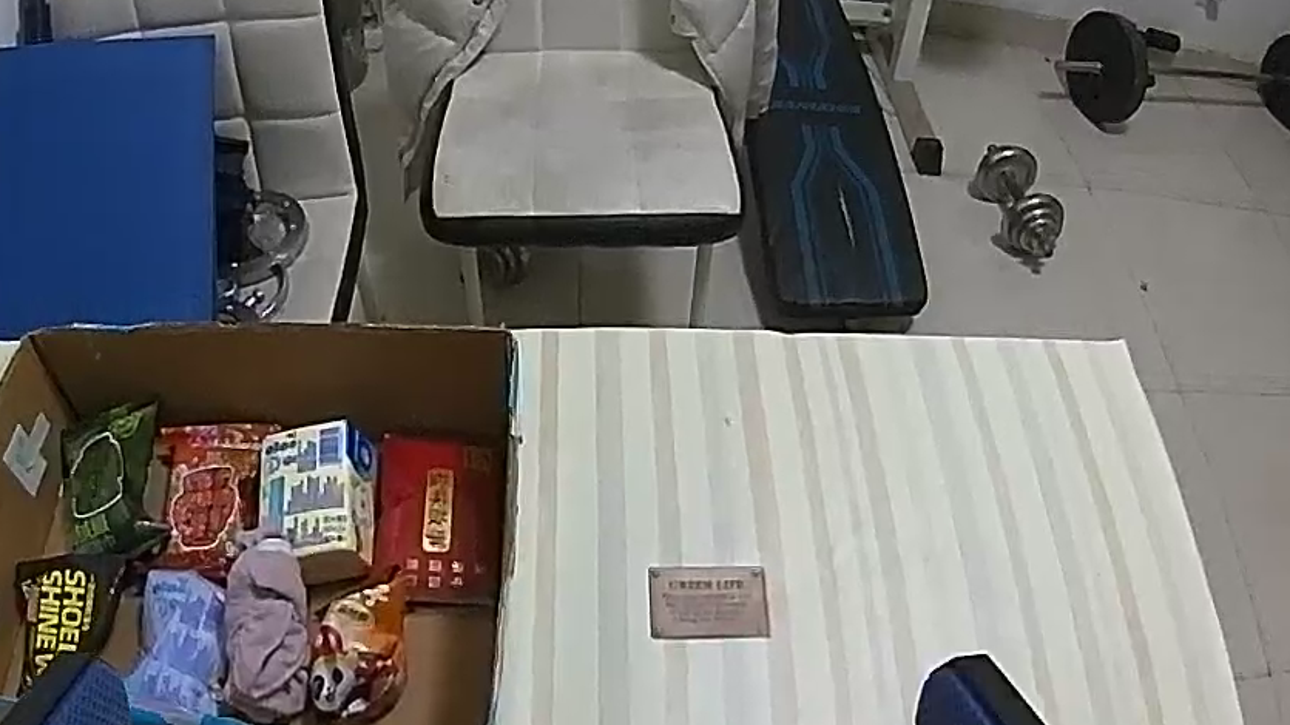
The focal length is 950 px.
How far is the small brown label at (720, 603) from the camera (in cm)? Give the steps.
Physical size: about 7.3 cm
Opposite edges: (648, 603), (767, 603)
Size in the image = 767 - 648 = 119 px
Depth = focal length * physical size / size in the image = 950 * 7.3 / 119 = 58.3 cm
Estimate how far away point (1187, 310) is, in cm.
159.5
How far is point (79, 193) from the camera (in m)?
1.00
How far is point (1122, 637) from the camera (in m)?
0.52
